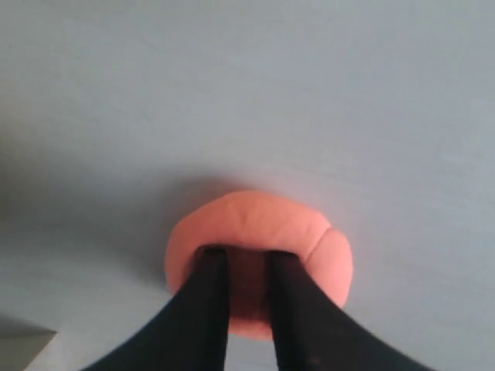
Input: How does the arm need to move the fingertips, in the gripper frame, to reach the clay at (255, 217)?
A. 0.001 meters right; 0.021 meters up; 0.000 meters back
B. 0.001 meters right; 0.021 meters down; 0.000 meters back
Output: A
